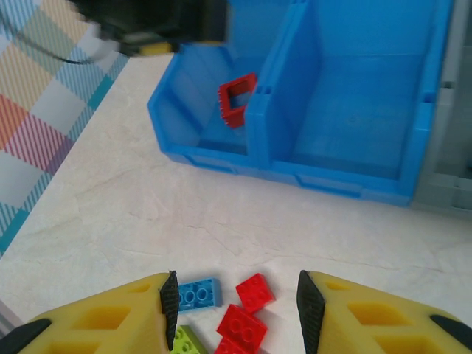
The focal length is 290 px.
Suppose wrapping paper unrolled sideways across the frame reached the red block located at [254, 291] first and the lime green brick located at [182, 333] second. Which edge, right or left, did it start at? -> right
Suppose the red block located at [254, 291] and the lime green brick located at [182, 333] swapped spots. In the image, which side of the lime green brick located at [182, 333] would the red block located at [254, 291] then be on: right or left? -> left
